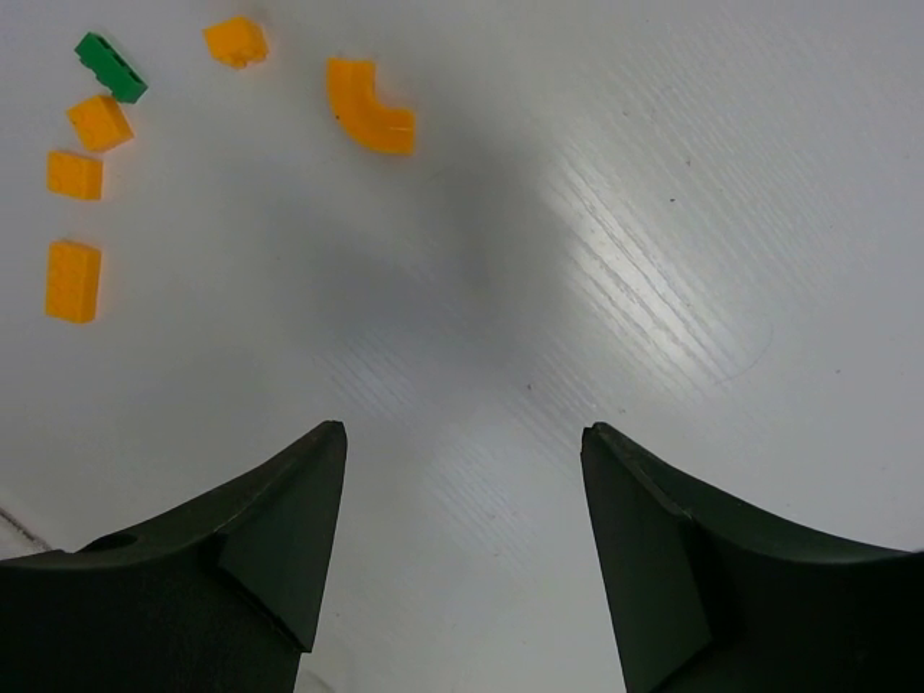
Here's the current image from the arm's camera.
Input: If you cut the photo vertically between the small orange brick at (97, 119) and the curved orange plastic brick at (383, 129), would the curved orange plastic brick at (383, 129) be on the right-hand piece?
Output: Yes.
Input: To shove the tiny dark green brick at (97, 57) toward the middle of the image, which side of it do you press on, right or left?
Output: Left.
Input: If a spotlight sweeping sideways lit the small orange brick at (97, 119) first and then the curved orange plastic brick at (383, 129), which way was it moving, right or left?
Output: Right.
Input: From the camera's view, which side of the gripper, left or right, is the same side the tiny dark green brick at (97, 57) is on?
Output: Left.
